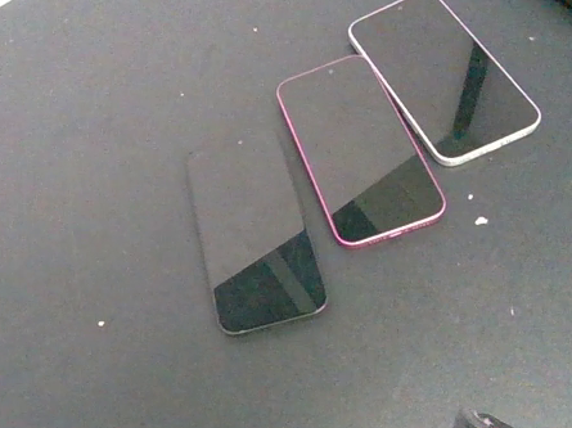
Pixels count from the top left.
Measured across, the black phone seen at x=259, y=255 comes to 3 inches.
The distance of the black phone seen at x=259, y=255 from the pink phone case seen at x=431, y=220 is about 4 inches.
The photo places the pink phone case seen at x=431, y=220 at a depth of 12 inches.
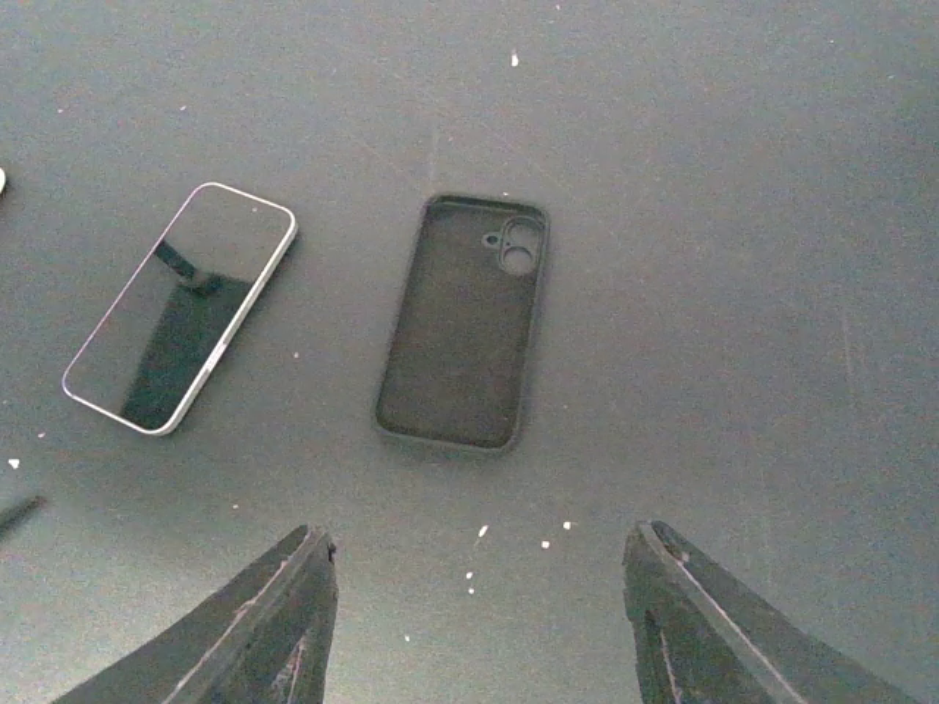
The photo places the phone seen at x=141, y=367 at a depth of 12 inches.
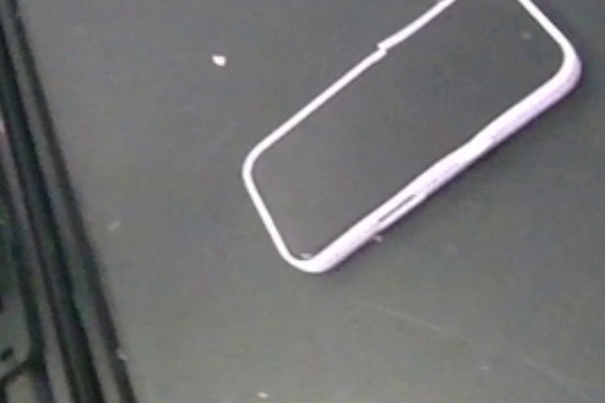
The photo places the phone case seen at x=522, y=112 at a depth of 14 inches.
